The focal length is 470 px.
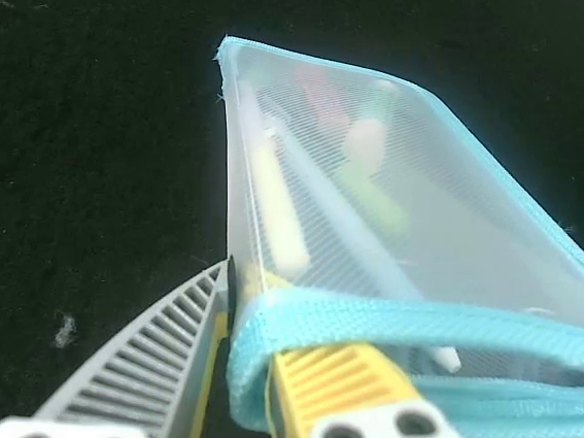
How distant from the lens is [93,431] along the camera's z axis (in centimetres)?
7.2

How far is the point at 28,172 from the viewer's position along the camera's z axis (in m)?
0.227

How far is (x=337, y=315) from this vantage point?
103 millimetres

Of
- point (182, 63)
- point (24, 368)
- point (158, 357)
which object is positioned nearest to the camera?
point (158, 357)

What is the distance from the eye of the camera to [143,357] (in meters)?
0.096

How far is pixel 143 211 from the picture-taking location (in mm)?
233

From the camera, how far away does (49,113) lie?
0.240 meters

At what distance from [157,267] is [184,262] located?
1.3cm

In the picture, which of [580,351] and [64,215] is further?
[64,215]

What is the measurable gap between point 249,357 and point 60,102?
0.665 ft

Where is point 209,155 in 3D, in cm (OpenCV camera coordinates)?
(-4.5, -3.5, 25.5)

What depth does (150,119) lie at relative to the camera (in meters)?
0.253

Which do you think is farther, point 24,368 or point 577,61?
point 577,61

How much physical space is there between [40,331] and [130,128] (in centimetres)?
10.9

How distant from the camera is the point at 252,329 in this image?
0.338 feet

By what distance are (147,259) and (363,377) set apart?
160 millimetres

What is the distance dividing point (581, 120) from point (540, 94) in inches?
1.33

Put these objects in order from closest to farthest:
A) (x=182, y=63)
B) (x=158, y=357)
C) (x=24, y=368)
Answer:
1. (x=158, y=357)
2. (x=24, y=368)
3. (x=182, y=63)

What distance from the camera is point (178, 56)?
27.3 centimetres

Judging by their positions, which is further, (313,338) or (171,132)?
(171,132)

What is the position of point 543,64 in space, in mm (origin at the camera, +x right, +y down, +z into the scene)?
(186, -115, 350)

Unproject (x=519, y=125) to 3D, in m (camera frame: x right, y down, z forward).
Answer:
(0.156, -0.064, 0.324)
